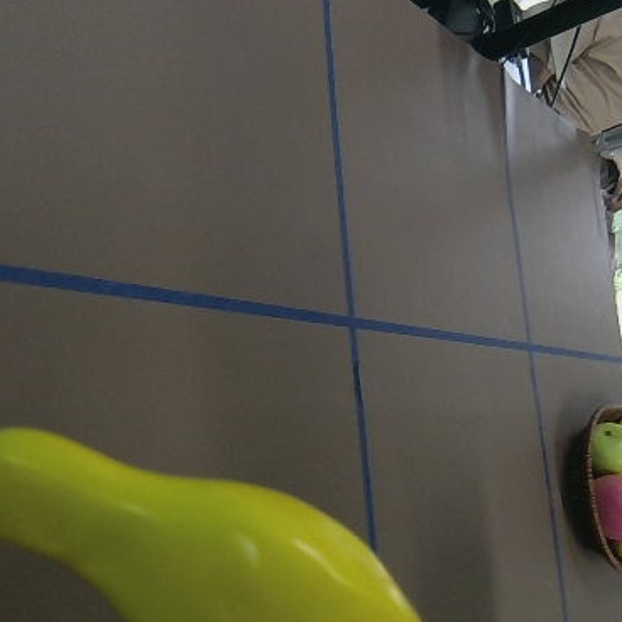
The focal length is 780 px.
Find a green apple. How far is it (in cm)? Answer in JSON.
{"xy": [614, 445], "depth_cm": 105.4}
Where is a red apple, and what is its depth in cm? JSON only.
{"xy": [621, 504], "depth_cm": 101.9}
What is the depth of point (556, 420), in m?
1.05
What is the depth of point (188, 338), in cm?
55.3
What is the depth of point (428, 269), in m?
0.84
